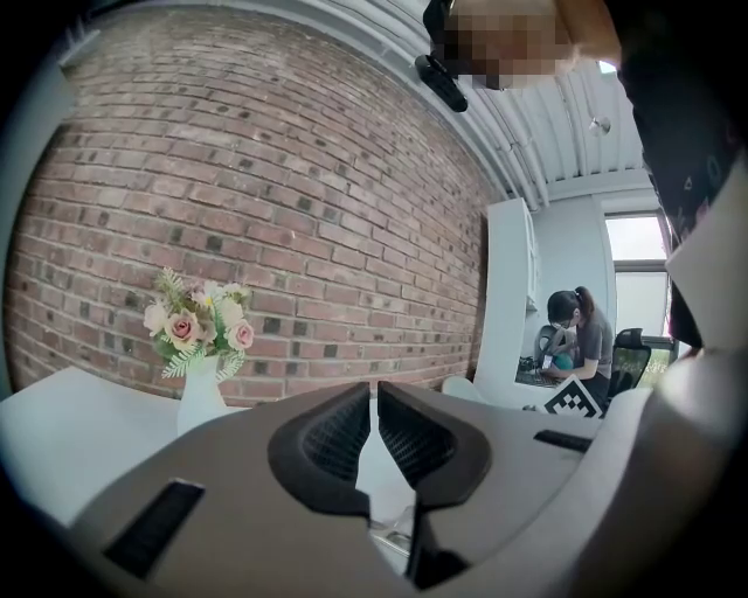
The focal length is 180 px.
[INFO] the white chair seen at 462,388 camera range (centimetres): 83.8
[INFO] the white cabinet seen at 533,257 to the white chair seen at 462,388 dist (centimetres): 103.9
